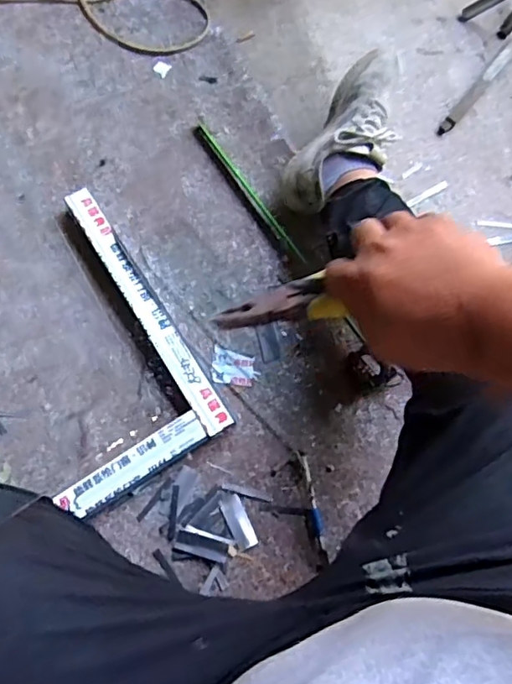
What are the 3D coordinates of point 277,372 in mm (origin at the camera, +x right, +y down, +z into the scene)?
(35, 48, 909)

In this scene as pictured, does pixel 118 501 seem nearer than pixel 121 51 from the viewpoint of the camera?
Yes

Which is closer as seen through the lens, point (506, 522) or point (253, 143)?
point (506, 522)

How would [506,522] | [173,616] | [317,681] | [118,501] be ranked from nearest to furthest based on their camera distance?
1. [317,681]
2. [173,616]
3. [506,522]
4. [118,501]

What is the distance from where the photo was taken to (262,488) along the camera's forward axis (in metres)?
0.861

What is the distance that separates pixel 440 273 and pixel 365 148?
1.914ft

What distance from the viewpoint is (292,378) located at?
2.969 feet

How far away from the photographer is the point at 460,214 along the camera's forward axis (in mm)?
1009

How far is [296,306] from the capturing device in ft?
1.456

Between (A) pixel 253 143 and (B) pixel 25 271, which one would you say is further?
(A) pixel 253 143

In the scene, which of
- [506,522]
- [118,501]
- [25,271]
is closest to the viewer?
[506,522]

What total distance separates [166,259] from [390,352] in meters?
0.660

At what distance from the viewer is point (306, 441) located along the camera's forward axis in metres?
0.888

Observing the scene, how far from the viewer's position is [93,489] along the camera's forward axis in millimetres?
819

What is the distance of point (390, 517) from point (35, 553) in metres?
0.322

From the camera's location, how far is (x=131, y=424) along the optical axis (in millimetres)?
874

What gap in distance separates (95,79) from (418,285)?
956mm

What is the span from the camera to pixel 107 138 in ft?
3.445

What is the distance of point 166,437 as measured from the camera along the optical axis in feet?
2.790

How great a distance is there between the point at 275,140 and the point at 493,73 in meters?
0.451

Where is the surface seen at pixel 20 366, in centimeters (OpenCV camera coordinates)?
(-37.5, 3.9, 90.3)

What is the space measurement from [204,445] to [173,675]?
0.484 meters

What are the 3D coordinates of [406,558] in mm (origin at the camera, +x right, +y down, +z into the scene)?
(130, 187, 491)
